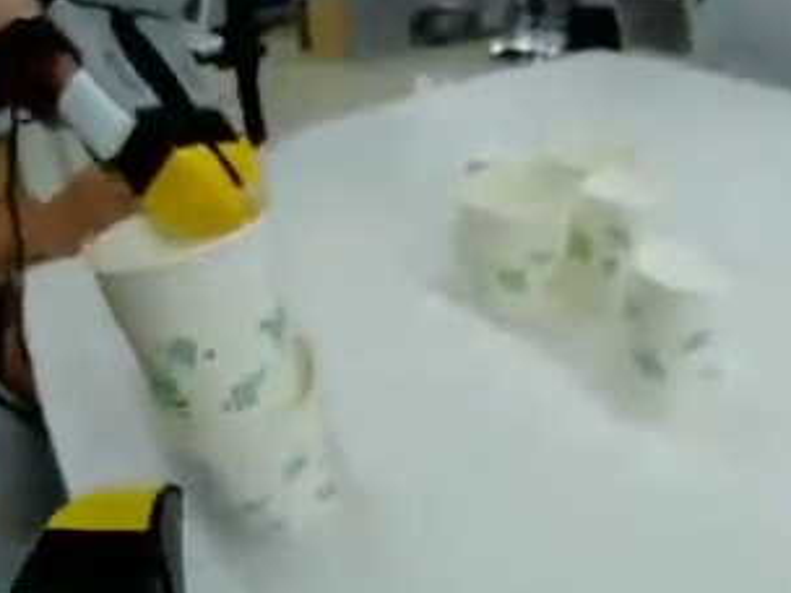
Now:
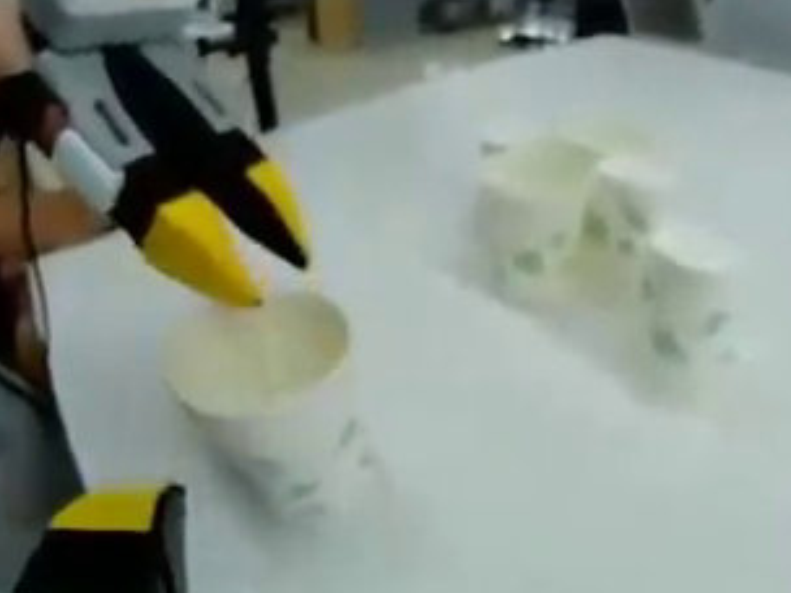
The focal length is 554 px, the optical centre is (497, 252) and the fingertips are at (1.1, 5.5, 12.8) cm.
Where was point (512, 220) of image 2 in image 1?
[496, 237]
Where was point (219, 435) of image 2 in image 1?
[200, 449]
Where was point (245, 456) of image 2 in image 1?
[226, 470]
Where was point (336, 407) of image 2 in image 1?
[315, 424]
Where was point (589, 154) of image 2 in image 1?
[574, 172]
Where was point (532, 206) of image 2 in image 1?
[516, 224]
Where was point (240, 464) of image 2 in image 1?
[220, 478]
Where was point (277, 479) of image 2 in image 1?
[256, 493]
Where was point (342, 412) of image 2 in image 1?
[324, 425]
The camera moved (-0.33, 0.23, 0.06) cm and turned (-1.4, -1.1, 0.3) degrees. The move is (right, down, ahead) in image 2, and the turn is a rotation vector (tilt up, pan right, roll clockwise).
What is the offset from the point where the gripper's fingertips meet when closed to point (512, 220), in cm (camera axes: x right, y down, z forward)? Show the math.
In image 1: (496, 237)
Lens distortion: small
Without the rotation = (496, 237) rotated by (1.4, 1.1, -0.3) degrees = (507, 223)
Shift in x = 507 - 512 = -5 px, too small to triangulate
Estimated depth ≈ 32.2 cm
Right of the camera = (x - centre x) · depth / focal length = (512 - 497) · 32.2 / 554 = 0.9 cm
Down from the camera = (y - centre y) · depth / focal length = (220 - 252) · 32.2 / 554 = -1.9 cm
Offset = (right, down, depth) - fingertips = (0.9, -1.9, 32.2) - (1.1, 5.5, 12.8) = (-0.2, -7.4, 19.4) cm
Would closing now pinch that exact spot? no
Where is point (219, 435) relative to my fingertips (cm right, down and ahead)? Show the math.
In image 1: (200, 449)
Lens distortion: too large to triangulate
Estimated depth ≈ 17.0 cm
Right of the camera ≈ -9.8 cm
Down from the camera ≈ 6.5 cm
Offset = (right, down, depth) - fingertips = (-9.8, 6.5, 17.0) - (1.1, 5.5, 12.8) = (-10.9, 1.0, 4.2) cm
Would closing now pinch that exact spot? no
